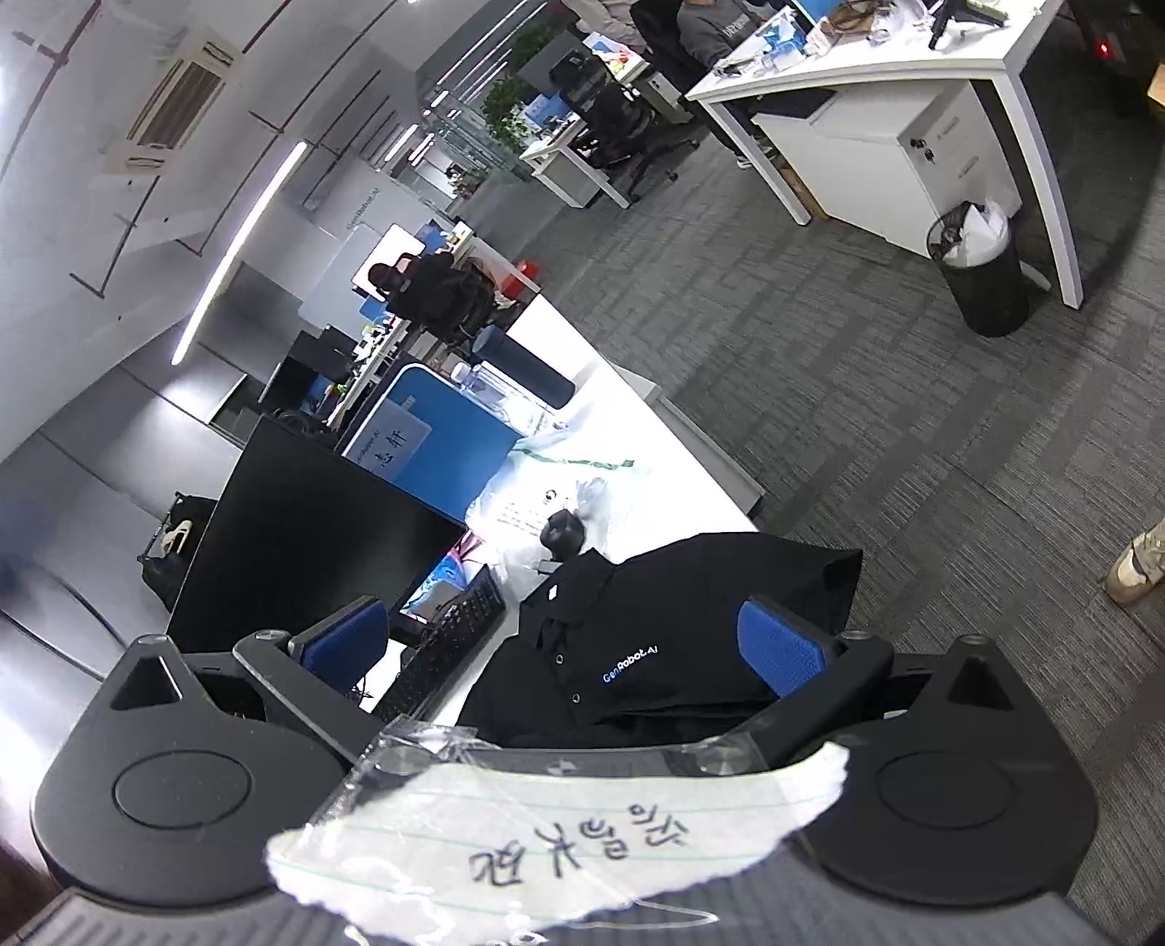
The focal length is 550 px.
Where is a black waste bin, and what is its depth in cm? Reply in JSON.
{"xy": [984, 270], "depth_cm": 90.6}
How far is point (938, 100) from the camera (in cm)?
83.8
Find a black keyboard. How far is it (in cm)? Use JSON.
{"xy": [445, 648], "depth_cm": 84.9}
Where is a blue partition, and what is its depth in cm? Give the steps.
Position in the image: (430, 430)
Edge pixels: (375, 403), (488, 482)
Span in the image = √((488 − 375)² + (482 − 403)²) = 138 px
True span ≈ 24.4 cm
Distance from the camera = focal length × true span / span in the image = 550 × 24.4 / 138 = 97.2 cm
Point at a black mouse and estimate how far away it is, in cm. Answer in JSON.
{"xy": [561, 532], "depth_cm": 76.6}
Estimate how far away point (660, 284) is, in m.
2.534
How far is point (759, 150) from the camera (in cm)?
167.7
